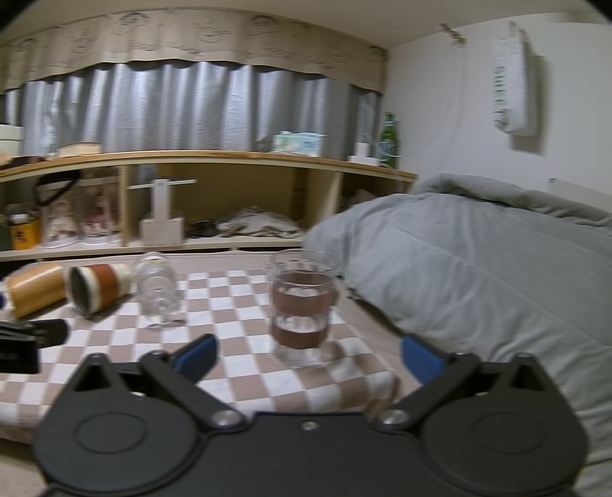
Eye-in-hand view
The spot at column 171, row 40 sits 74 cm from the camera.
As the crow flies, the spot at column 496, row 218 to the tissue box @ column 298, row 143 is 69 cm.
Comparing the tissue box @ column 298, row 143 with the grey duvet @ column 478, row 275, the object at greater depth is the tissue box.
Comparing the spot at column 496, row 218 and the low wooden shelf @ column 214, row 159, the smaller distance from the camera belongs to the spot at column 496, row 218.
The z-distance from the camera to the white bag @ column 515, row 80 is 49 cm.
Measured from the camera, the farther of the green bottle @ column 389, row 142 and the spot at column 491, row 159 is the green bottle @ column 389, row 142.
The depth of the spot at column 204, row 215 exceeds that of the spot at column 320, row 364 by 67 cm.
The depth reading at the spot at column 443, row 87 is 84 cm.
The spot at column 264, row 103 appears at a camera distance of 103 cm.
